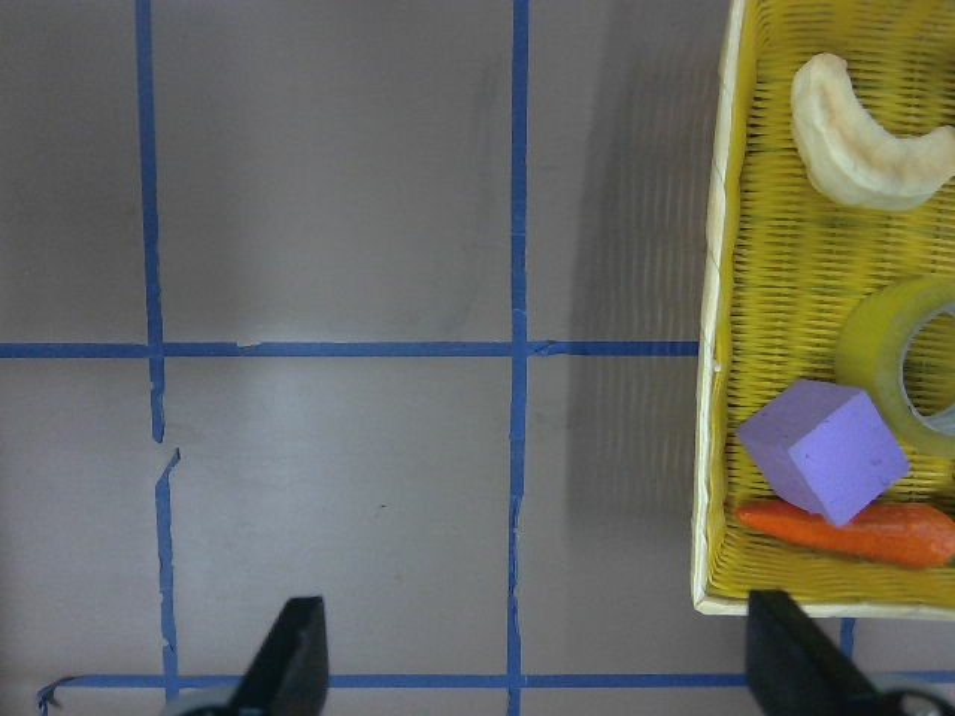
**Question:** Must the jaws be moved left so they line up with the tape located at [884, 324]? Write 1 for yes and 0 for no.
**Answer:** 0

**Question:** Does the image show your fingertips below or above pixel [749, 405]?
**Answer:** below

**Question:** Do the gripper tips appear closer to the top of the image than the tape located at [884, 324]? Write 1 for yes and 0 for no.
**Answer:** 0

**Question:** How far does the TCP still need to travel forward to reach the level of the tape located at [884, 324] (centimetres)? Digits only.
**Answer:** 26.8

